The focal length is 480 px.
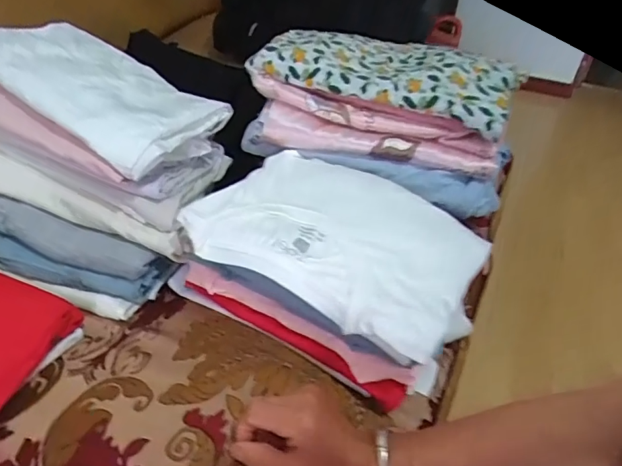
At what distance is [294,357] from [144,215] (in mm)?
237

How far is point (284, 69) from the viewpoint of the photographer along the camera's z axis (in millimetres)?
586

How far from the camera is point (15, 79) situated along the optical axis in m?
0.519

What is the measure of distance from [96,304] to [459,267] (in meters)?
0.400

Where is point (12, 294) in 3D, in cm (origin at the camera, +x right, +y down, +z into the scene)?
(-31.4, 6.5, 50.0)

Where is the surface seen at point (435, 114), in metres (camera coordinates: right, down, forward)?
(0.144, -0.137, 0.553)

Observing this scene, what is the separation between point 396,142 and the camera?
574 mm

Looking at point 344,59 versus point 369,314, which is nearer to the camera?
point 369,314

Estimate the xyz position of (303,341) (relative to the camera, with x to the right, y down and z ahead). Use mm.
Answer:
(-8, 108, 470)

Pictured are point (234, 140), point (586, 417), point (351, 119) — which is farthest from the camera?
point (234, 140)

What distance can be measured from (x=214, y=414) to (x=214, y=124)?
33.9cm

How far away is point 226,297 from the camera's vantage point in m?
0.507

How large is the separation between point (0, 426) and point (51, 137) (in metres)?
0.292

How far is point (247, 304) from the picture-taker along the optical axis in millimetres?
495

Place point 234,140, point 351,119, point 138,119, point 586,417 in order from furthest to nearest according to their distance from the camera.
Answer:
point 234,140
point 351,119
point 138,119
point 586,417

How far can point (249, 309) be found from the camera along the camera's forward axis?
496 millimetres

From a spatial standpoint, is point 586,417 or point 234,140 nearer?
point 586,417

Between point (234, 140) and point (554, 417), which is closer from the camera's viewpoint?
point (554, 417)

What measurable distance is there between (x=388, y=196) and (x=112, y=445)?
0.356 meters

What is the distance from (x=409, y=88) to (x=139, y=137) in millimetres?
310

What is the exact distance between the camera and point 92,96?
529 millimetres

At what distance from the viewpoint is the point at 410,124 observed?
1.854 feet

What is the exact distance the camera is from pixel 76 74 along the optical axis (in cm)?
55.9
